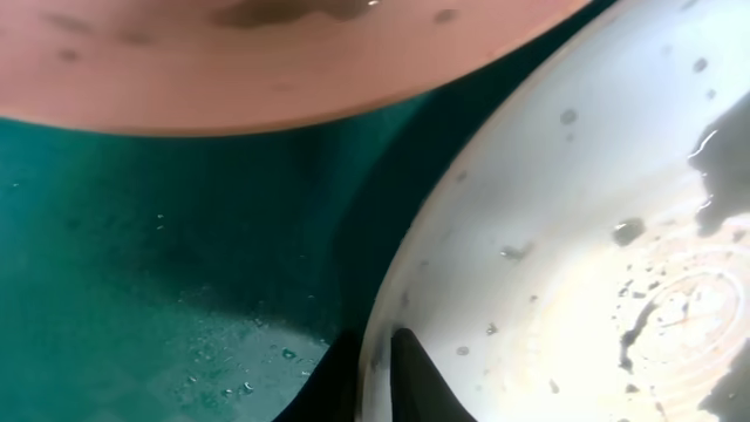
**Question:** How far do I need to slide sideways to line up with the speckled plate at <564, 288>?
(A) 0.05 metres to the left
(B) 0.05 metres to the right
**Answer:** B

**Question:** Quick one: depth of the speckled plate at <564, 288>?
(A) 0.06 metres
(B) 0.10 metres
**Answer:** B

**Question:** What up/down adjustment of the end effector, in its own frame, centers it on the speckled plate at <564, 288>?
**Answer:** 0.01 metres up

